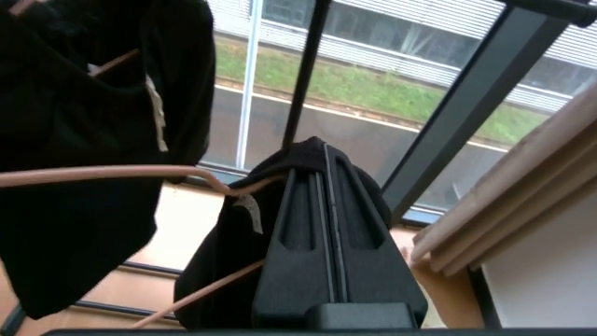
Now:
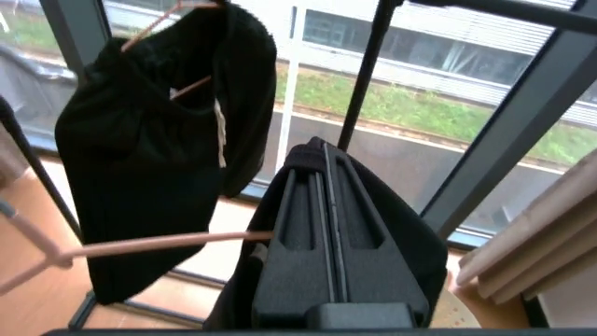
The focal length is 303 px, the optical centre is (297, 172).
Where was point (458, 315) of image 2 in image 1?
hidden
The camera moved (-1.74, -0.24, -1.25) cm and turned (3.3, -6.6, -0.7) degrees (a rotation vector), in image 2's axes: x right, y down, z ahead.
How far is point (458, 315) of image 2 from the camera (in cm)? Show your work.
Same point in image 1: hidden, so can't triangulate
Estimated depth ≈ 85.4 cm
